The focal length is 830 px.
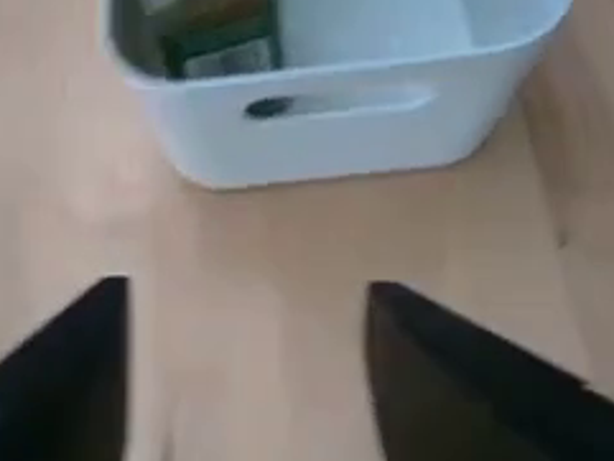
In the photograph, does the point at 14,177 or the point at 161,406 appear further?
the point at 14,177

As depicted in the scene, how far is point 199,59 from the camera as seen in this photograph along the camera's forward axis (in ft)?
0.833

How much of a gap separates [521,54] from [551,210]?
84 mm

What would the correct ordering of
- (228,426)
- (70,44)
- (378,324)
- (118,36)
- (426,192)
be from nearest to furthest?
(378,324)
(118,36)
(228,426)
(426,192)
(70,44)

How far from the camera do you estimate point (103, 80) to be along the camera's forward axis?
0.333 meters

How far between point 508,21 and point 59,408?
0.248m

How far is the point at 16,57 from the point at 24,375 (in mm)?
297

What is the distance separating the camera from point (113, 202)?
0.310m

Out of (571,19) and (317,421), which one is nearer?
(317,421)

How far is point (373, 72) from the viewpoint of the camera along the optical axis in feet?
0.782

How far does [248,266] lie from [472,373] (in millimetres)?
221

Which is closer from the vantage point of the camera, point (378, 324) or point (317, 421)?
point (378, 324)

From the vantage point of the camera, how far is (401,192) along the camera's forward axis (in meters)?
0.311

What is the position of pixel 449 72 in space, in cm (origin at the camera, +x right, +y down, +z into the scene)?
(3.9, -4.5, 24.3)

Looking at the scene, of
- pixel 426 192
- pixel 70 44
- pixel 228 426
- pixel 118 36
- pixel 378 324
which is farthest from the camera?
pixel 70 44

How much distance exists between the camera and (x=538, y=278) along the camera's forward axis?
29.8 cm

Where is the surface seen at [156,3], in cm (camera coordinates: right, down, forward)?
(-4.4, -6.6, 23.3)

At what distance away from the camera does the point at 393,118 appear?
0.859 feet

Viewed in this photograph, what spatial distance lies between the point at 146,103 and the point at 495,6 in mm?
131

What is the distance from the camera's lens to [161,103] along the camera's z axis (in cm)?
23.6

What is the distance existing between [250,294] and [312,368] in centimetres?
3.3

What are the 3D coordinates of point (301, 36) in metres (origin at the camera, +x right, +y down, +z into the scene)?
(-0.003, -0.079, 0.336)

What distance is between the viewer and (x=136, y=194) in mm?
312
